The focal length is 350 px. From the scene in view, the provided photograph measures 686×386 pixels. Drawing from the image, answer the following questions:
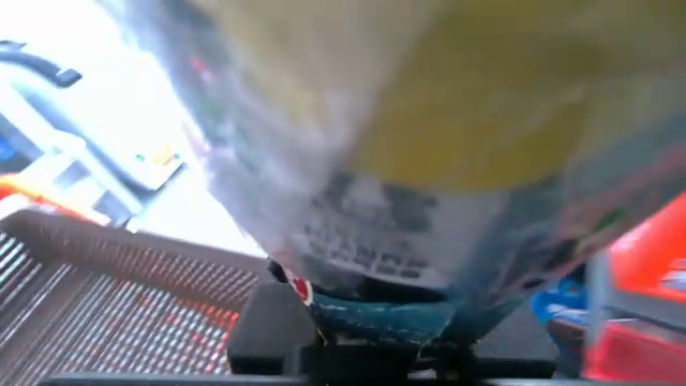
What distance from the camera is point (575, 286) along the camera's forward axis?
1.736 ft

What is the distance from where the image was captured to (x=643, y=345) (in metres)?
0.194

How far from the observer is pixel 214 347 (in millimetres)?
369

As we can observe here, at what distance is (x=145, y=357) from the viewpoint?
1.235ft

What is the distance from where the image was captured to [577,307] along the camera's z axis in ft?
1.687

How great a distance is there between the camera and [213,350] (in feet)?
1.204

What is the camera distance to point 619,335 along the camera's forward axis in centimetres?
19.7
